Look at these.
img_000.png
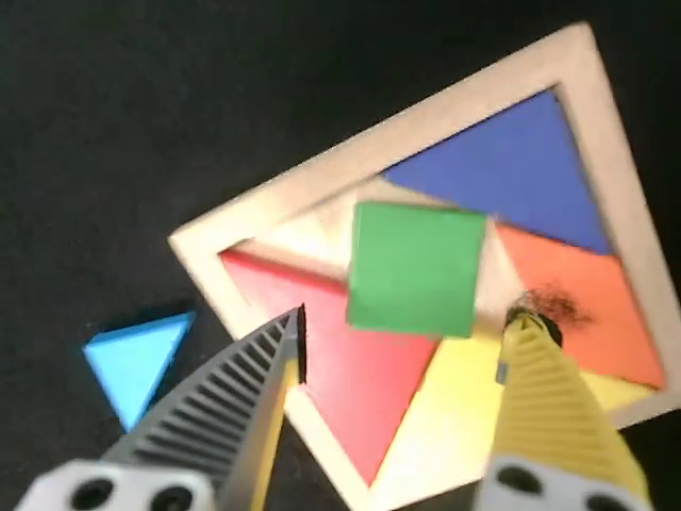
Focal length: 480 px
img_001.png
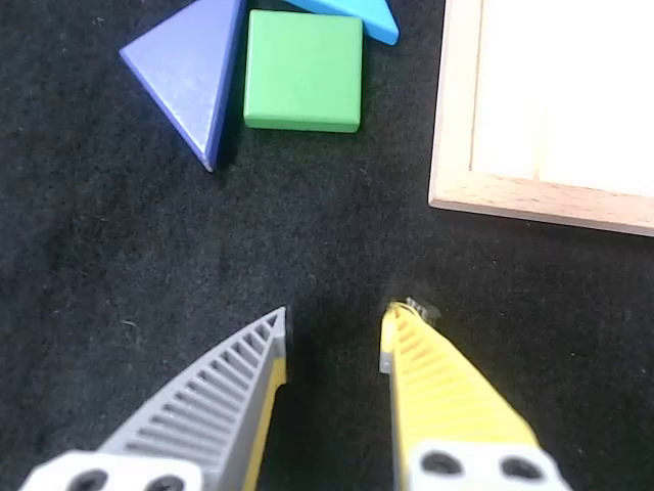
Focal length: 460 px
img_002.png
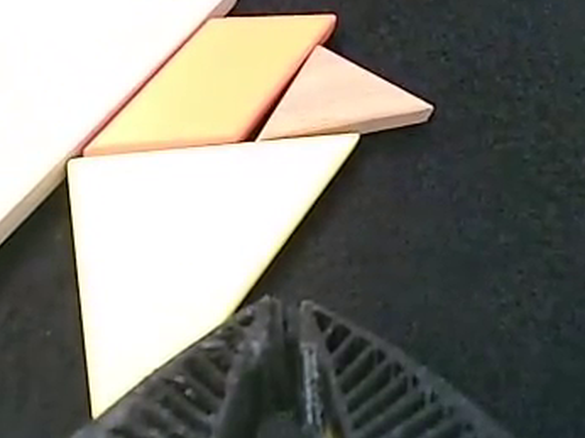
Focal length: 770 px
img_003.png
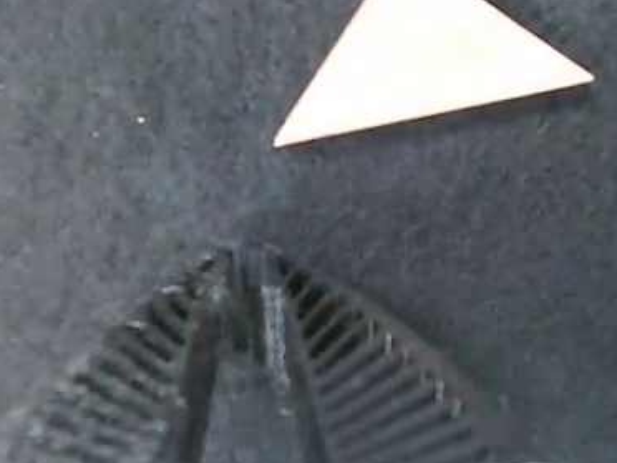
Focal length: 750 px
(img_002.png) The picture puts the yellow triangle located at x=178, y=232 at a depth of 17.3 cm.
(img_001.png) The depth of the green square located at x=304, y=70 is 14.1 cm.
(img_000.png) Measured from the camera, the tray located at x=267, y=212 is 13.3 cm away.
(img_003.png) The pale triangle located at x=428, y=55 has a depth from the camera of 11.3 cm.
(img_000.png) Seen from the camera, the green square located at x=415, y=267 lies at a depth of 13.2 cm.
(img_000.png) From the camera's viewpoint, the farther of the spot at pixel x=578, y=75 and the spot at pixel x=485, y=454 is the spot at pixel x=485, y=454.
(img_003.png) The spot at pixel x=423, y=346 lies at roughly 10.3 cm from the camera.
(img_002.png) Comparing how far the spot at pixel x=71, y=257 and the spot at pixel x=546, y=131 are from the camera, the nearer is the spot at pixel x=71, y=257.
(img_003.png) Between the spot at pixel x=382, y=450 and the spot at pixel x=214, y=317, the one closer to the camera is the spot at pixel x=382, y=450.
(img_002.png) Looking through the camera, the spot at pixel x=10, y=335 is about 16.3 cm away.
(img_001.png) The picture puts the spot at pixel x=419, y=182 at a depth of 14.4 cm.
